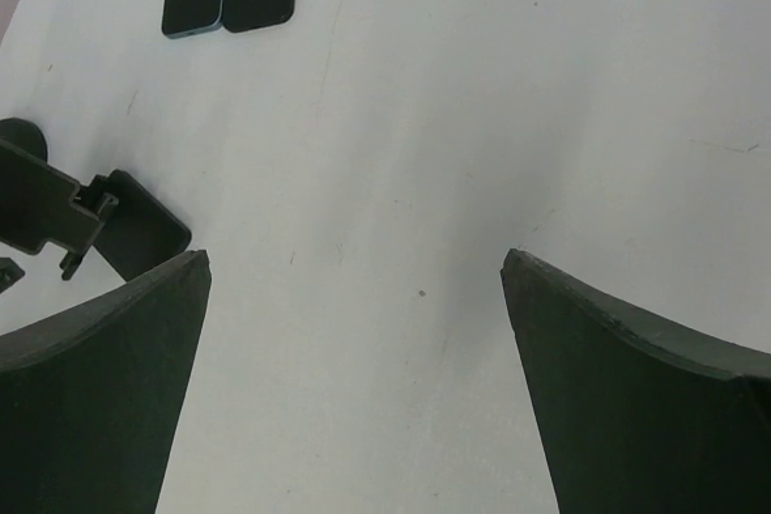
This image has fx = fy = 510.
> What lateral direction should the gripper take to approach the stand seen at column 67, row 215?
left
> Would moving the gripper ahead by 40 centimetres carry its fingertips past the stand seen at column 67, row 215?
yes
